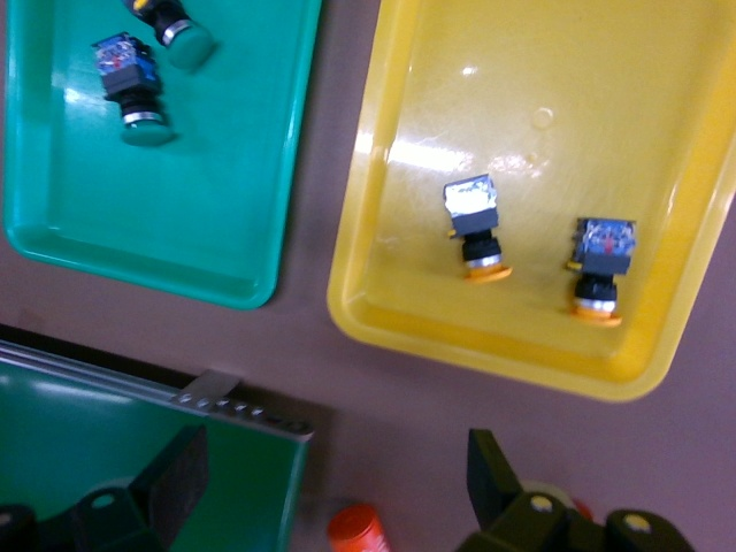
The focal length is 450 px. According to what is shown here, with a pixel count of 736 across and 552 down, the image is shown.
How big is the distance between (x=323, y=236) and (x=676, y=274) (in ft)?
0.891

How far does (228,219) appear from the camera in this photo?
1.260ft

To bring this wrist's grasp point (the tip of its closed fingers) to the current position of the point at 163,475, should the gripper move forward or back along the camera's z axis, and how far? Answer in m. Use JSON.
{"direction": "back", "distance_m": 0.046}

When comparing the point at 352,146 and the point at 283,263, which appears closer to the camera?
the point at 352,146

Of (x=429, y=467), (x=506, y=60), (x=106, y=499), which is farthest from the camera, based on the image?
(x=429, y=467)

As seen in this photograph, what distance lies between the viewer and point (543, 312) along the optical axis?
1.186ft

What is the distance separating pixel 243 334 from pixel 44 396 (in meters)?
0.164

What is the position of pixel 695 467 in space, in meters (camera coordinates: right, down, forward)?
(0.271, 0.158, 0.368)

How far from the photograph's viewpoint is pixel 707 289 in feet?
1.121

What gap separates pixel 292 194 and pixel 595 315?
0.841 feet

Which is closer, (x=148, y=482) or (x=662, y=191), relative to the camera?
(x=148, y=482)

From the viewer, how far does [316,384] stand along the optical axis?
402 mm

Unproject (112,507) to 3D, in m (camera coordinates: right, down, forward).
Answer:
(-0.060, 0.054, 0.103)

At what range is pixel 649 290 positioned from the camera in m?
0.343

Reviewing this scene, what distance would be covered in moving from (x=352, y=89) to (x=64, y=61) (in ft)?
0.836

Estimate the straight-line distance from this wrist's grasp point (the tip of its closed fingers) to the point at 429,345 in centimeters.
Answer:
20.0

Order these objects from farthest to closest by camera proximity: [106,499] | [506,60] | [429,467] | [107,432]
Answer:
[429,467], [107,432], [506,60], [106,499]

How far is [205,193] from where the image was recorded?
15.09 inches

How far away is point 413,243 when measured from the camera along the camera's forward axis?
1.200 ft

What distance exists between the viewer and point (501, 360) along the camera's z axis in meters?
0.350

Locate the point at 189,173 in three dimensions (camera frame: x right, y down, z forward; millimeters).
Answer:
(-157, -91, 382)

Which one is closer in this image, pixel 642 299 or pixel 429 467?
pixel 642 299

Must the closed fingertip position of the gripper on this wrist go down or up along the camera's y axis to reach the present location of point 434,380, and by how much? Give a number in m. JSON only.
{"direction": "down", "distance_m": 0.029}

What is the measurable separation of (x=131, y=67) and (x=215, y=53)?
6.5 cm

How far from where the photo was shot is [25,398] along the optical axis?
363 millimetres

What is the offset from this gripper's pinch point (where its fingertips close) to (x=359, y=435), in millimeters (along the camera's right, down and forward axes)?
(0, 84, 242)

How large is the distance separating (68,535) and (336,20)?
1.174ft
